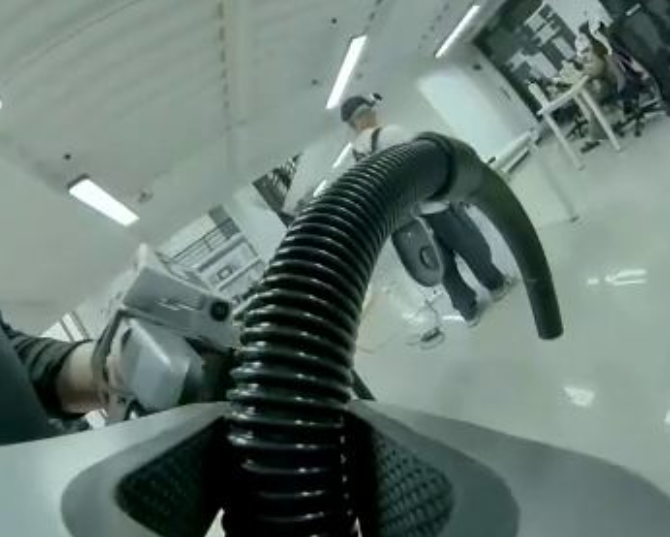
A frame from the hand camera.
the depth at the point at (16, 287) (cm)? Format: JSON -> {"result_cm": 241.5}
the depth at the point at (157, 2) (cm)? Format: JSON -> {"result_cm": 129.9}
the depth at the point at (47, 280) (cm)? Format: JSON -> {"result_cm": 285.1}
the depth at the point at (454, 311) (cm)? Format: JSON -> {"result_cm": 231.3}
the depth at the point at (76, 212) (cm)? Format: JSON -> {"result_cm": 239.0}
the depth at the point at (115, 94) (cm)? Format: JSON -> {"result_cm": 167.8}
